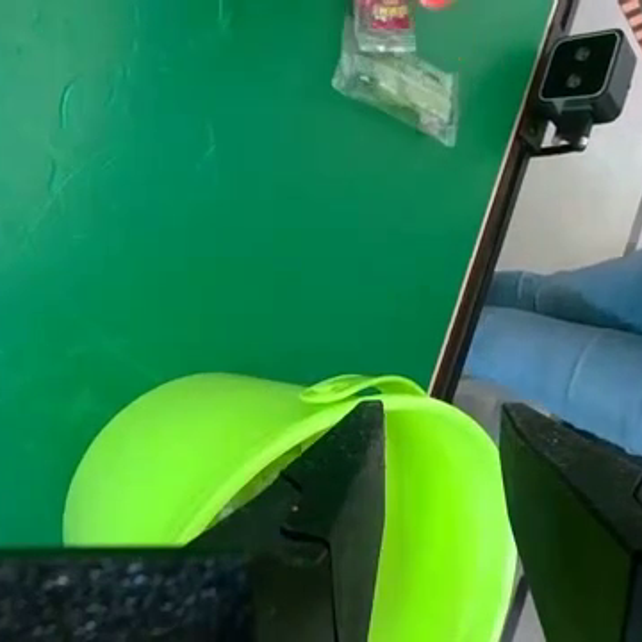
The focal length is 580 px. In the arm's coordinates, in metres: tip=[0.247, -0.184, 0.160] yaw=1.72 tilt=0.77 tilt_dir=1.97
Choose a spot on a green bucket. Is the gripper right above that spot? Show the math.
Green bucket: at (198, 439)
Going straight down, the gripper lands at: (136, 322)
Error right in the image ≈ -0.010 m, ignoring height (the point only appears right of the landing spot because of the viewpoint)
Error up in the image ≈ -0.025 m
Image right, in the arm's axes = (cos(yaw), sin(yaw)) = (cos(1.72), sin(1.72)) = (-0.149, 0.989)
Image up, in the arm's axes = (-sin(yaw), cos(yaw)) = (-0.989, -0.149)
Move = error right × image right + error up × image up = -0.010 × (-0.149, 0.989) + (-0.025) × (-0.989, -0.149) = (0.026, -0.006) m
Goal = tip + move = (0.247, -0.184) + (0.026, -0.006) = (0.273, -0.190) m
Length of the move = √(0.026² + (-0.006)²) = 0.027 m
Lined up (within 0.02 m)? 0.027 ≥ 0.02, so no
